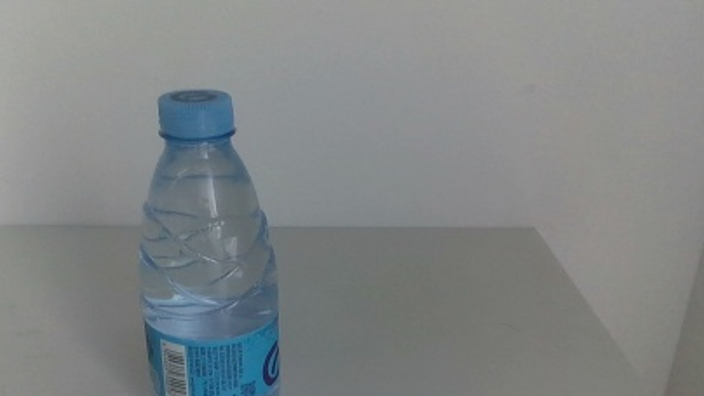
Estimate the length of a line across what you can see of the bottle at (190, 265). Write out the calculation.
Actual size ≈ 6.2 cm
Edges: (139, 269), (273, 260)
Size in the image = √((273 − 139)² + (269 − 260)²) = 134 px
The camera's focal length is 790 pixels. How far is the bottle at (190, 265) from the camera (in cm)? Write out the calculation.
Distance from the camera = focal length × actual size / size in the image = 790 × 6.2 / 134 = 36.6 cm
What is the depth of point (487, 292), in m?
0.574
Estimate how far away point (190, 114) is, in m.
0.335
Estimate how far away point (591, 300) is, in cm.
72.5
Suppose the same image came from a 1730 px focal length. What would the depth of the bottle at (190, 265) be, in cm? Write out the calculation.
Distance from the camera = focal length × actual size / size in the image = 1730 × 6.2 / 134 = 80.0 cm
